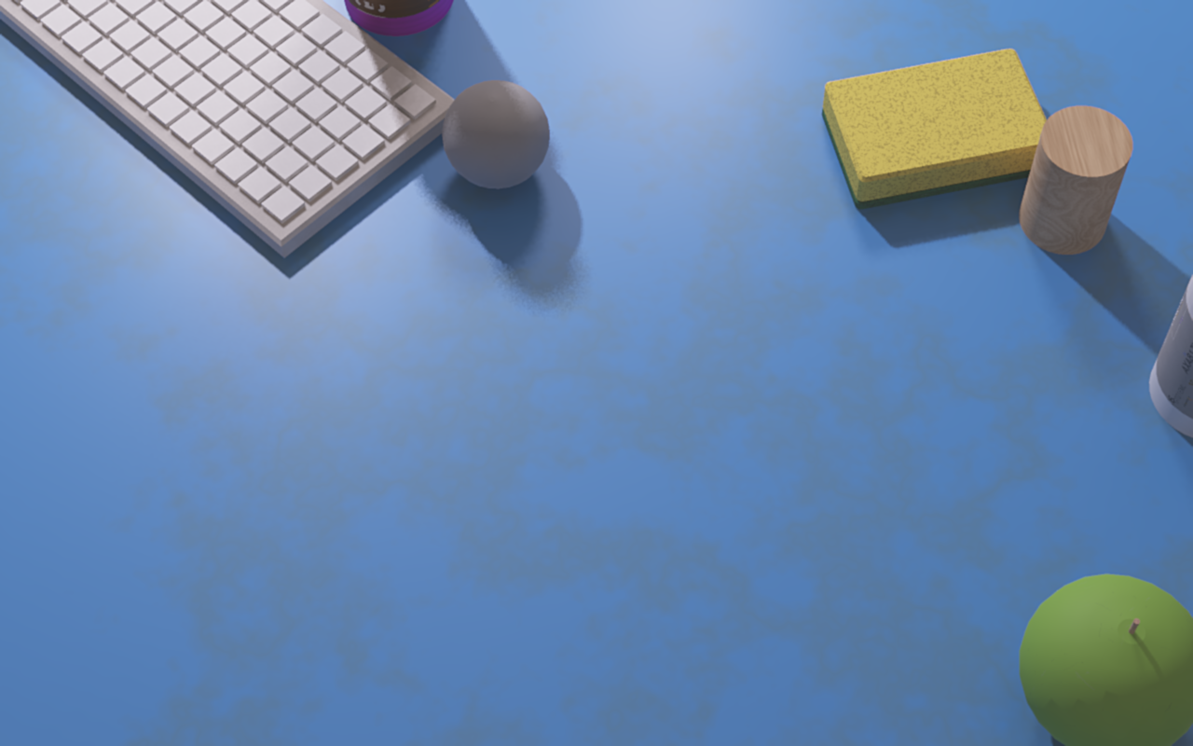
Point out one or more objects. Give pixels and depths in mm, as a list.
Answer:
- cylinder [1075,179]: 931 mm
- ball [496,134]: 969 mm

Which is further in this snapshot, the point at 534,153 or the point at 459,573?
the point at 534,153

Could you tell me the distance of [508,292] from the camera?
97.8cm

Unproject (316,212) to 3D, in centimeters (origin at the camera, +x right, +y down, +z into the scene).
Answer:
(-14.7, -8.4, 99.1)

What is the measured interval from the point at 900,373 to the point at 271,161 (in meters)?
0.349

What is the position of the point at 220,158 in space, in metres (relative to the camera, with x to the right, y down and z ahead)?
(-0.201, -0.115, 1.011)

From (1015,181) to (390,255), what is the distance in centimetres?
33.4

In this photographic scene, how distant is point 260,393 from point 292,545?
0.292 feet

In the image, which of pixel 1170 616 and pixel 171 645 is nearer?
pixel 1170 616

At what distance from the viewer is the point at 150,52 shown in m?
1.048

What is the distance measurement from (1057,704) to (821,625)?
12.1 cm

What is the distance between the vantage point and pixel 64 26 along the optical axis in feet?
3.478

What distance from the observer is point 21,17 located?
106.9cm

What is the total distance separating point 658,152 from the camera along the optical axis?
1.024m

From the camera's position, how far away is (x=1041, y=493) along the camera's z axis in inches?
35.75

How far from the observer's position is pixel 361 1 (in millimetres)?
1056

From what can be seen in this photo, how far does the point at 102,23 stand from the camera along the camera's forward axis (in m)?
1.061
